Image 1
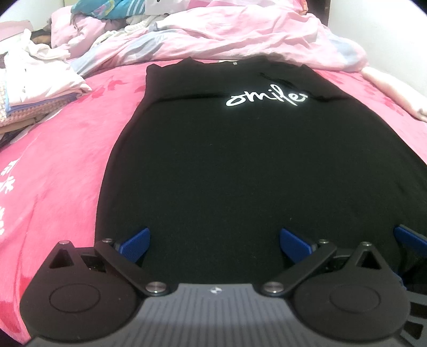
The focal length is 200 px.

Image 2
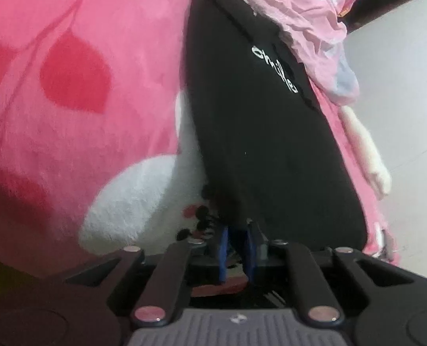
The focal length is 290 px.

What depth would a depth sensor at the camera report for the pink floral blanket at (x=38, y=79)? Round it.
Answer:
5 inches
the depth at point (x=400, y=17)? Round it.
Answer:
69 inches
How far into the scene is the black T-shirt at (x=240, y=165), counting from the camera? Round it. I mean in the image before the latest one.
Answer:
8 inches
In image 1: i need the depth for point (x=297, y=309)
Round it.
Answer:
2 inches
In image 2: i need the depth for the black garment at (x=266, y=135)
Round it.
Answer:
12 inches
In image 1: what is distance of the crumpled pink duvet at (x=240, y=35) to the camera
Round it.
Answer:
19 inches
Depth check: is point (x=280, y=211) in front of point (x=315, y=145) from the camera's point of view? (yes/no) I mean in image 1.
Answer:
yes
